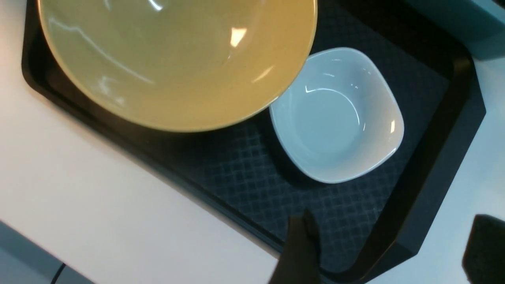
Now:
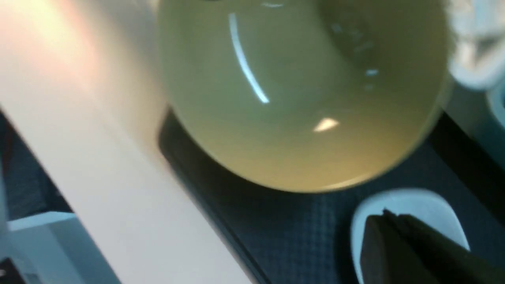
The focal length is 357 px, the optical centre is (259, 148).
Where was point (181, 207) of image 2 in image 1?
[82, 146]
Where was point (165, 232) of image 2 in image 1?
[72, 177]
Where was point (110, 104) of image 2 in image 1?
out of view
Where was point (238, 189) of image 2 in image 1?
hidden
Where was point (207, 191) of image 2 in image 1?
[106, 120]
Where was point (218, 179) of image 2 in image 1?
hidden
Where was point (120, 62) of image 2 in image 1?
out of view
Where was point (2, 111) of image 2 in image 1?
out of view
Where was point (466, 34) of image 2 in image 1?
out of view
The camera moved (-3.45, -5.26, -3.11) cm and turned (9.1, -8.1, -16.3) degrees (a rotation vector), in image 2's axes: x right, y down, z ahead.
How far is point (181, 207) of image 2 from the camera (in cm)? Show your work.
Same point in image 1: (82, 146)
Lens distortion: small
Corrected for the turn = (82, 146) rotated by (-9.1, 8.1, 16.3) degrees = (140, 161)
Disparity in y = 161 − 207 = -46 px
Pixels from centre = 161 − 148 = 13 px
Depth = (focal length × move down − pixels from centre × move ahead) / disparity = (357 × (-5.26) − 13 × (-3.11)) / (-46) = (-1877.82 − (-40.43)) / (-46) = -1837.39 / (-46) = 39.9 cm
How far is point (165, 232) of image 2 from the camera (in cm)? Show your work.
Same point in image 1: (72, 177)
Lens distortion: small
Corrected for the turn = (72, 177) rotated by (-9.1, 8.1, 16.3) degrees = (121, 186)
Disparity in y = 186 − 232 = -46 px
Pixels from centre = 186 − 148 = 38 px
Depth = (focal length × move down − pixels from centre × move ahead) / disparity = (357 × (-5.26) − 38 × (-3.11)) / (-46) = (-1877.82 − (-118.18)) / (-46) = -1759.64 / (-46) = 38.3 cm
